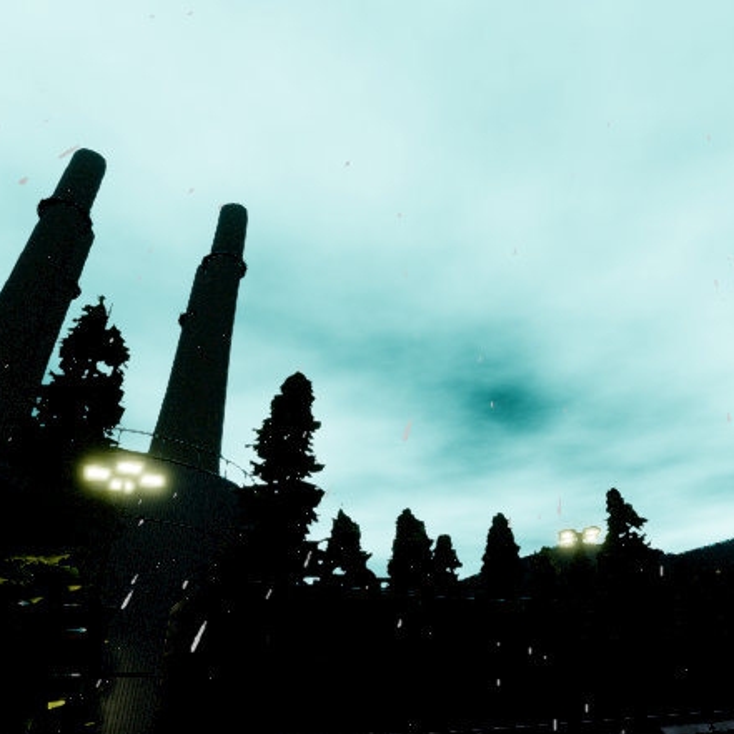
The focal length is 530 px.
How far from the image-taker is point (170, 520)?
88.7 ft

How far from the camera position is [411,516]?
47274mm

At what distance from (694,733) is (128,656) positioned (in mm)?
21078

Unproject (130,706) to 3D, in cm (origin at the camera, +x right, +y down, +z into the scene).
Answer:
(-946, 1362, 2298)

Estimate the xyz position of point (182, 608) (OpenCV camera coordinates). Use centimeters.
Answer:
(-428, 560, 1309)

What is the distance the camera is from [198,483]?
95.0 ft

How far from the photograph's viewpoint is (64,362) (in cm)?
2471

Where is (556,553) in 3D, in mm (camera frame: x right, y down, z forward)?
(18688, 18156, 52538)

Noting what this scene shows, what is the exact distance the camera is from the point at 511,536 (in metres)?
44.1

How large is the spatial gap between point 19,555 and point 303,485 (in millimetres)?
11598

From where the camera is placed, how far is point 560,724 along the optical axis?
13237 millimetres

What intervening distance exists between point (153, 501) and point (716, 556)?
5499 centimetres

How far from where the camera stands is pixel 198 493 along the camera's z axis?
28.8 m

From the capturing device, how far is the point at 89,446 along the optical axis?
23.1 metres

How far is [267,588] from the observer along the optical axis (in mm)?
12496
